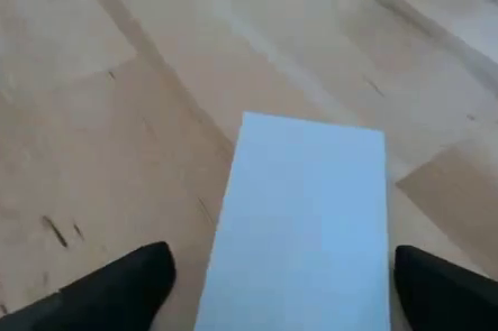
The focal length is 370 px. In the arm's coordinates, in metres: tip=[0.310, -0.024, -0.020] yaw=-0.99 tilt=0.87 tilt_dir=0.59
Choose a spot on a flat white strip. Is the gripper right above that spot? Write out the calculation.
Flat white strip: at (306, 226)
Going straight down, the gripper lands at: (283, 262)
Error right in the image ≈ 0.006 m
Error up in the image ≈ 0.007 m
Image right, in the arm's axes = (cos(yaw), sin(yaw)) = (cos(-0.99), sin(-0.99)) = (0.549, -0.836)
Image up, in the arm's axes = (-sin(yaw), cos(yaw)) = (0.836, 0.549)
Move = error right × image right + error up × image up = 0.006 × (0.549, -0.836) + 0.007 × (0.836, 0.549) = (0.009, -0.001) m
New position = tip + move = (0.310, -0.024) + (0.009, -0.001) = (0.319, -0.025) m
Length of the move = √(0.009² + (-0.001)²) = 0.009 m
Lined up (within 0.02 m)? 0.009 < 0.02, so yes
